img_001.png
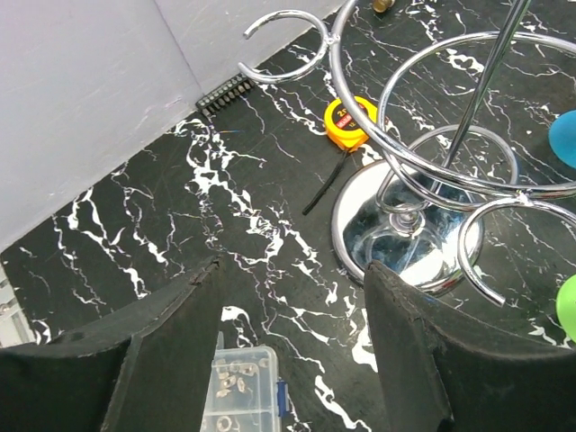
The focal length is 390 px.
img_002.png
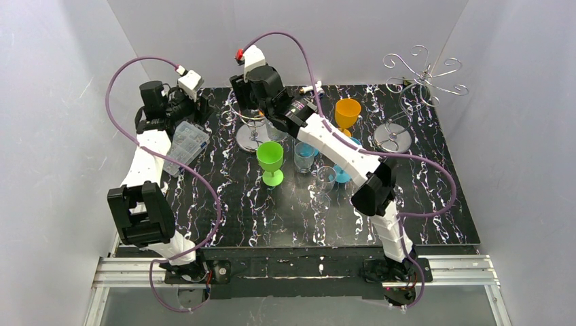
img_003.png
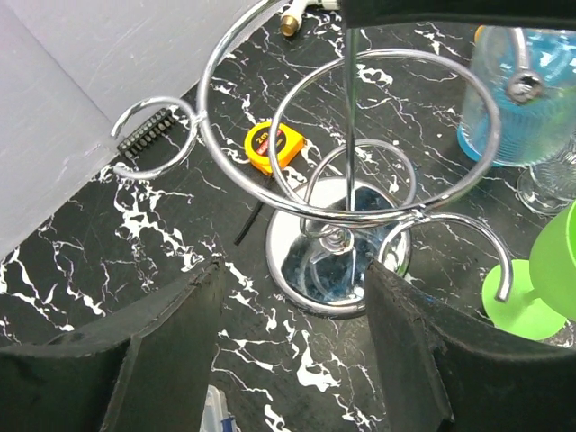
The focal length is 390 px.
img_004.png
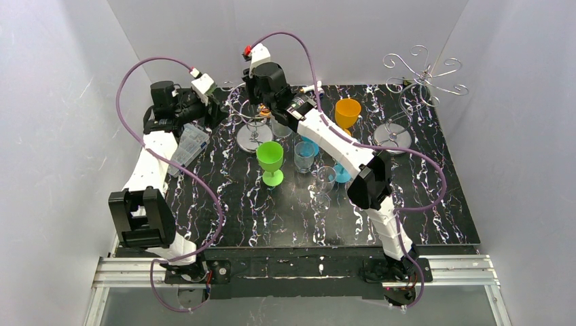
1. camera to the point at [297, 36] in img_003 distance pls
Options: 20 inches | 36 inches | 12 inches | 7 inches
20 inches
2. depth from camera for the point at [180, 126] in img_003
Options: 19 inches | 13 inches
19 inches
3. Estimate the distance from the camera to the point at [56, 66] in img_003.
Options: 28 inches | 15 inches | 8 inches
15 inches
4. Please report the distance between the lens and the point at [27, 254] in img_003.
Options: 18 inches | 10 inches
18 inches
